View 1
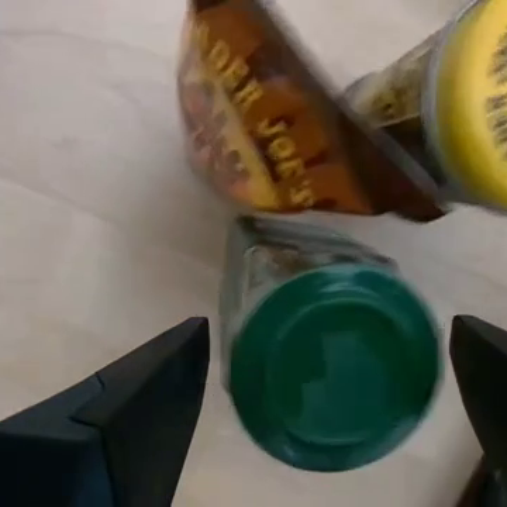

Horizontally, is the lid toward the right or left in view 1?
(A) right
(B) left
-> (A)
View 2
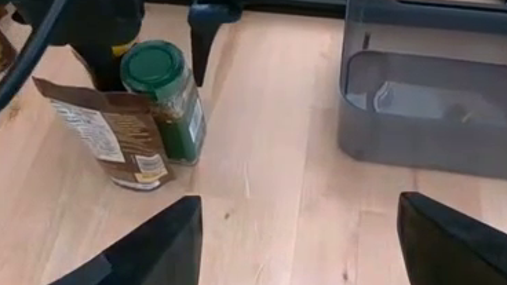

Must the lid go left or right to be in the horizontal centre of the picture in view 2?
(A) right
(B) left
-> (A)
